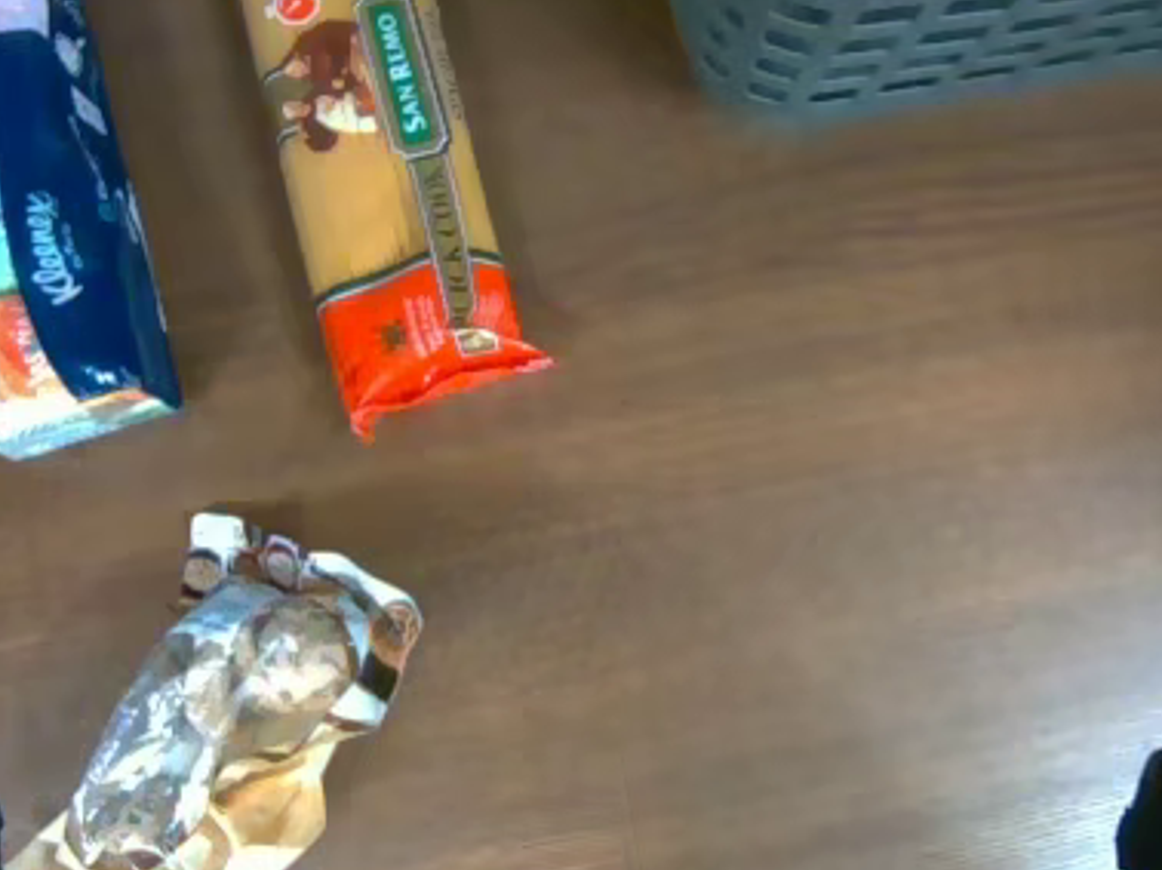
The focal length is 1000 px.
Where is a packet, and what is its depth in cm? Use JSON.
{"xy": [358, 81], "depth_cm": 42.8}
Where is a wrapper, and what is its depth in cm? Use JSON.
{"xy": [268, 674], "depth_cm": 37.0}
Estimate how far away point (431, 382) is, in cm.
41.5
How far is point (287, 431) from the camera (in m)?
0.436
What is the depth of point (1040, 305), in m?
0.470
